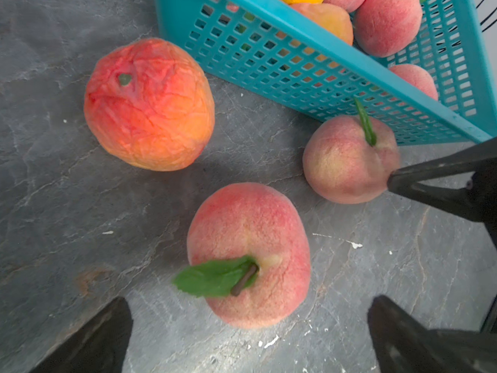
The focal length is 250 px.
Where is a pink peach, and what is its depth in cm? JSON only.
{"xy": [387, 20], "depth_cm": 28.9}
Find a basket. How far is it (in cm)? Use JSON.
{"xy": [249, 39], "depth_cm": 15.8}
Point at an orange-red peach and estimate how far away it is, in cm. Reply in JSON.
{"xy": [247, 220], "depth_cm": 13.3}
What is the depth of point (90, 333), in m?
0.073
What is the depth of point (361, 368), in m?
0.227
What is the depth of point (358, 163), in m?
0.190
